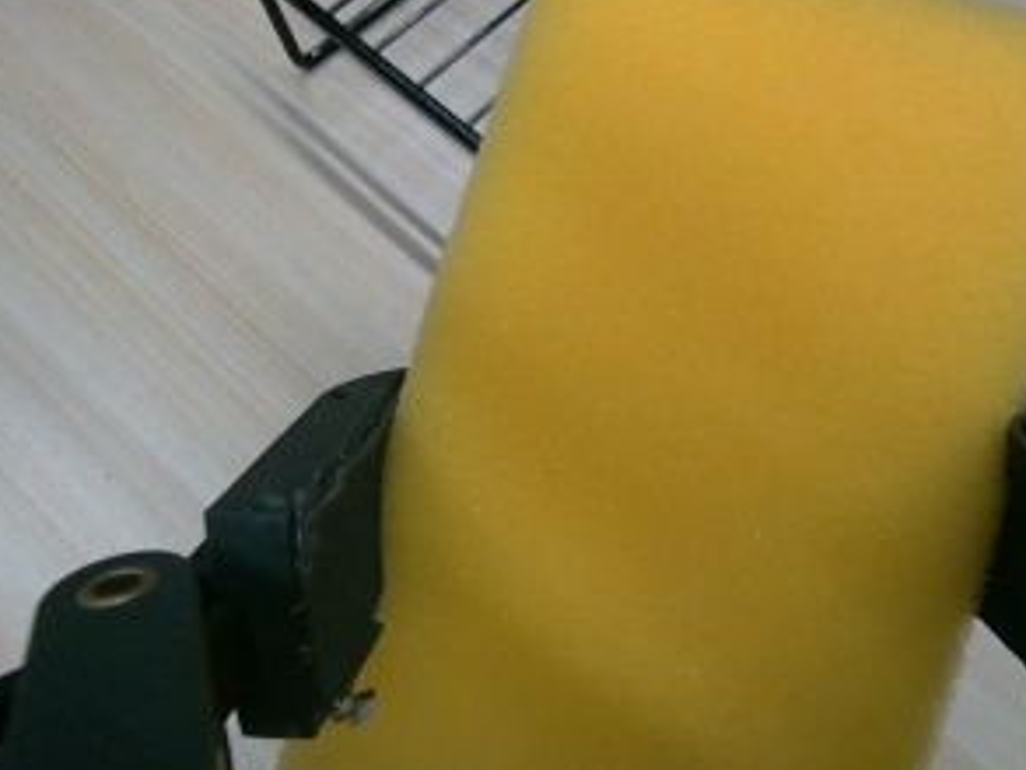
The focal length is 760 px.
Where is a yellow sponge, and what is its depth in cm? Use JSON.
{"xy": [789, 180], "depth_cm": 7.8}
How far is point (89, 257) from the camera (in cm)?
21.7
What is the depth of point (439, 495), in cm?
8.4
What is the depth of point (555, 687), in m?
0.083
